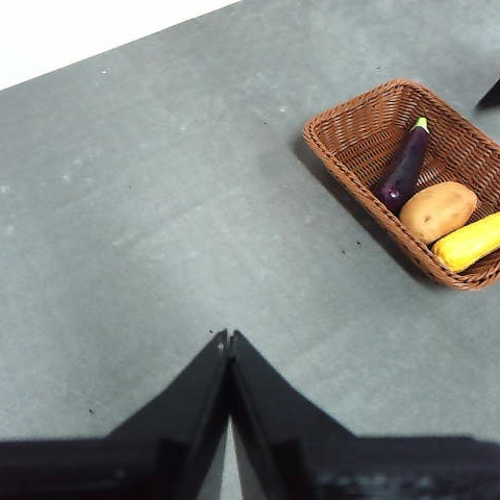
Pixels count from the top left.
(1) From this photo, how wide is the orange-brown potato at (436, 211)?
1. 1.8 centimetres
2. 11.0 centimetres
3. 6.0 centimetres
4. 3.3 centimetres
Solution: 3.
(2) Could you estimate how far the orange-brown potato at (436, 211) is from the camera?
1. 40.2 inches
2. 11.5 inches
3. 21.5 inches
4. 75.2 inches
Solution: 3.
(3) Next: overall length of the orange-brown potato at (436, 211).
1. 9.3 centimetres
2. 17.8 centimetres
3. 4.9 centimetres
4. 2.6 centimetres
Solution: 1.
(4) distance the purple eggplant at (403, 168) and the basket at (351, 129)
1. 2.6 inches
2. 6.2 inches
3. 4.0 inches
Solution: 3.
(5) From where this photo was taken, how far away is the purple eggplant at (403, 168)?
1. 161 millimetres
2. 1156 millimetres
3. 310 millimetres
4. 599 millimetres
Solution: 4.
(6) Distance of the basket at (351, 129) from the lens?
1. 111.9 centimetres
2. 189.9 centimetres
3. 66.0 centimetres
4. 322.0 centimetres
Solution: 3.
